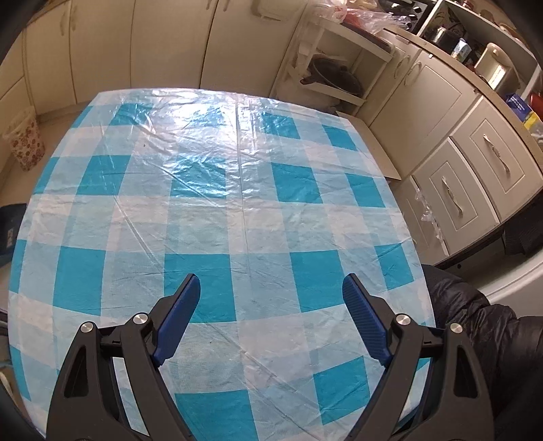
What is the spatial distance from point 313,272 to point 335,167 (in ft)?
0.53

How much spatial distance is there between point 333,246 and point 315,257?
0.03 m

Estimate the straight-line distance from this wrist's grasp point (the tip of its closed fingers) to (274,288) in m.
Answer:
0.04

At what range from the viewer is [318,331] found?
157 millimetres

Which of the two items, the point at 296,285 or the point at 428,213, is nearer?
the point at 296,285

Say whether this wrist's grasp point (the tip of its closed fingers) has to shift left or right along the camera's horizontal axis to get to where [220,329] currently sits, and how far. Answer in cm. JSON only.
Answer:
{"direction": "left", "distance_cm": 3.7}

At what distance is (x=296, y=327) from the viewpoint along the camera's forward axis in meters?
0.15

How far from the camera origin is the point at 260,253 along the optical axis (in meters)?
0.18

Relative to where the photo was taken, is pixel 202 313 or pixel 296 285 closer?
pixel 202 313

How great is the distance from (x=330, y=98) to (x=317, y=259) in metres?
0.89

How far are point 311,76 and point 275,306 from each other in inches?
32.51

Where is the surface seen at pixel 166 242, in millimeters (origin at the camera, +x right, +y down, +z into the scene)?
(-86, 18, 157)

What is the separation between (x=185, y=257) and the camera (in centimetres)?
15.7

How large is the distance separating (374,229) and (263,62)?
0.94 m

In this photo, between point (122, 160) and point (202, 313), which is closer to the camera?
point (202, 313)

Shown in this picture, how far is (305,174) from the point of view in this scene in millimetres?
250

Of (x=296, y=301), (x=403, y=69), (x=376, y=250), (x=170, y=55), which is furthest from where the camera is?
(x=170, y=55)

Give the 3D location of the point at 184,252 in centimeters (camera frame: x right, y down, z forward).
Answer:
(-7.0, 2.6, 15.9)

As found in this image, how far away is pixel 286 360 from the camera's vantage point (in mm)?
137

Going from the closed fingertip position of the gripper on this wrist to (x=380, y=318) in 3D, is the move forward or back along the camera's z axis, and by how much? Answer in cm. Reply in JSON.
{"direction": "back", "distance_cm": 5.6}

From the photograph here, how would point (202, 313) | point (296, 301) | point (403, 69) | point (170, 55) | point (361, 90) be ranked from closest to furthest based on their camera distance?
point (202, 313) → point (296, 301) → point (403, 69) → point (170, 55) → point (361, 90)

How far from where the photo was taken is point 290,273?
17.8cm

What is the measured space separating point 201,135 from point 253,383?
260mm

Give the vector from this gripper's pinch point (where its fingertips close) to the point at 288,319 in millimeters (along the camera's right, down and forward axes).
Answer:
(15, 45, 26)

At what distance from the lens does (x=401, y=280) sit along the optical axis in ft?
0.69

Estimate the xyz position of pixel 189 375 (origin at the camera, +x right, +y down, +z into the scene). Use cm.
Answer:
(-5.8, 11.1, 11.1)

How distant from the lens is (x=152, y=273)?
0.463 feet
